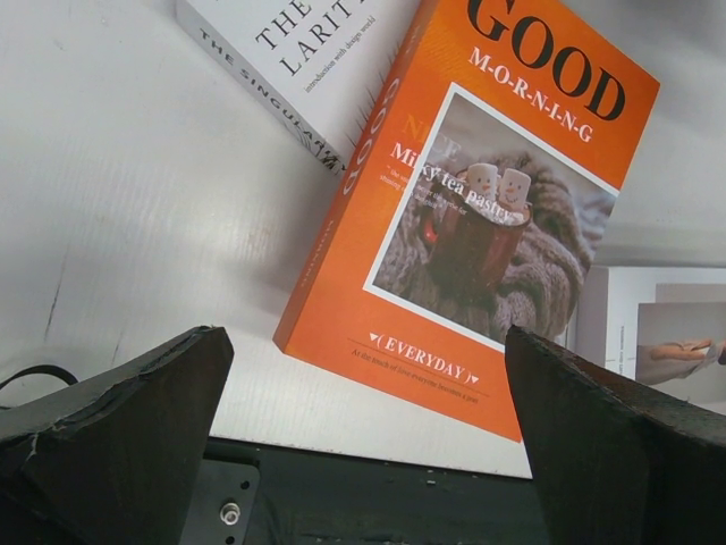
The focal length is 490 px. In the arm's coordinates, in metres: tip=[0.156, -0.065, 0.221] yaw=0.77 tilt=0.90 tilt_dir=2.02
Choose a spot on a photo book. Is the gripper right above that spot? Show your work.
Photo book: pixel (676, 323)
Where the gripper would land: (257, 294)
Gap right in the image ≈ 0.353 m
Gap up in the image ≈ -0.032 m
Image right, in the arm's axes = (cos(yaw), sin(yaw)) = (cos(0.77), sin(0.77)) = (0.718, 0.696)
Image up, in the arm's axes = (-sin(yaw), cos(yaw)) = (-0.696, 0.718)
Move = gap right * image right + gap up * image up = 0.353 * (0.718, 0.696) + (-0.032) * (-0.696, 0.718) = (0.276, 0.223) m
Target = tip + move = (0.156, -0.065) + (0.276, 0.223) = (0.432, 0.158) m
Distance to move = sqrt(0.276^2 + 0.223^2) = 0.355 m
Lined up (within 0.02 m)? 0.355 >= 0.02, so no
